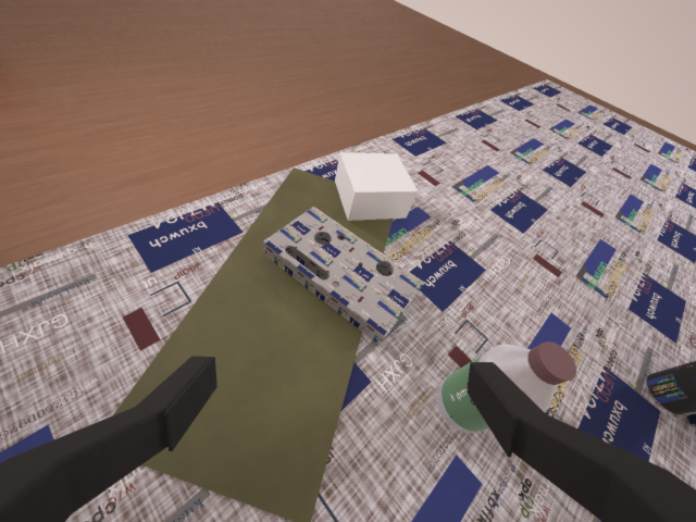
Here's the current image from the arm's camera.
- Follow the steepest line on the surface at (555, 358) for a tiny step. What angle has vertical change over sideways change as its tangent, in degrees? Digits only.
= 0
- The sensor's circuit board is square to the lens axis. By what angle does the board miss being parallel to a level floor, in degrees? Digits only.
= 39
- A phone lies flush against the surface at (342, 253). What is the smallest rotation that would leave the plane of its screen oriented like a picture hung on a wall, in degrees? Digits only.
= 90
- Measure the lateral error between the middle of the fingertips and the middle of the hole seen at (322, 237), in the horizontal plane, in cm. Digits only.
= 24.8
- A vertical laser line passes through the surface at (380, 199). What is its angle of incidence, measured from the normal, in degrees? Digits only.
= 90
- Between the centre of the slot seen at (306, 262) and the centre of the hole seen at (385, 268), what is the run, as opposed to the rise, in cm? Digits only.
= 11.0
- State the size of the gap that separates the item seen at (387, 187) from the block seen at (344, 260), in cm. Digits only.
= 4.1
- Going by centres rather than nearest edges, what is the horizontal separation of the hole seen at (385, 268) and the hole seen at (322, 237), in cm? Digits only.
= 10.0
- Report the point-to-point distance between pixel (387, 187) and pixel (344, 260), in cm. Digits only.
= 15.0
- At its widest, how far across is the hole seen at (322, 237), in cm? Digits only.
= 2.6
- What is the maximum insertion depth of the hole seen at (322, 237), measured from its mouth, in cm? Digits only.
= 1.9
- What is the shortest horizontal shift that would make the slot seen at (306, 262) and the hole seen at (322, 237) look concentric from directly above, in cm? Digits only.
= 5.1
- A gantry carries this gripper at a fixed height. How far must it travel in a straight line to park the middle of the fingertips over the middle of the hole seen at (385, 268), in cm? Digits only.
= 22.5
